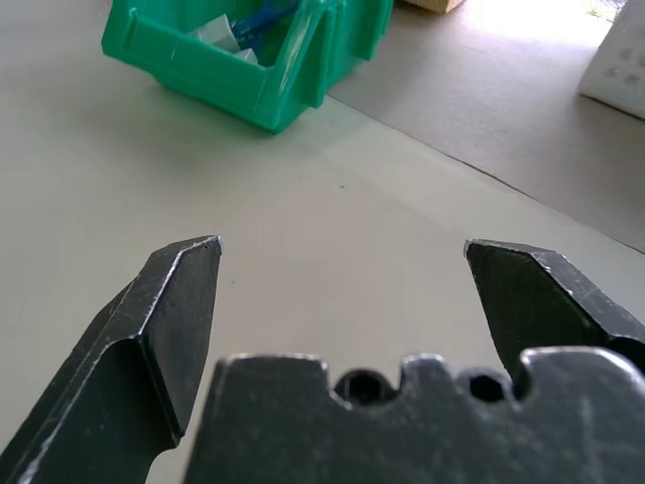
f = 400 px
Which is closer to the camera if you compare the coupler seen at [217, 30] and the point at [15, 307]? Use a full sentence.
In this photo, of the coupler seen at [217, 30] and the point at [15, 307], the one closer to the camera is the point at [15, 307].
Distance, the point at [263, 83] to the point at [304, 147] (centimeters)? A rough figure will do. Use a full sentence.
The vector from the point at [263, 83] to the point at [304, 147] has a length of 5 centimeters.
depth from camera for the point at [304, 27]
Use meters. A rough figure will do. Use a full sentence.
The camera sees the point at [304, 27] at a depth of 0.21 meters.
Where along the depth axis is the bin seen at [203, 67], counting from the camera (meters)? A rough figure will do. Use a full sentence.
From the lens, the bin seen at [203, 67] is about 0.24 meters away.
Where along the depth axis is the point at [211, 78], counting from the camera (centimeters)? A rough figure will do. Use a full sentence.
The range from the camera to the point at [211, 78] is 24 centimeters.
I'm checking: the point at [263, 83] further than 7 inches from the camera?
Yep.
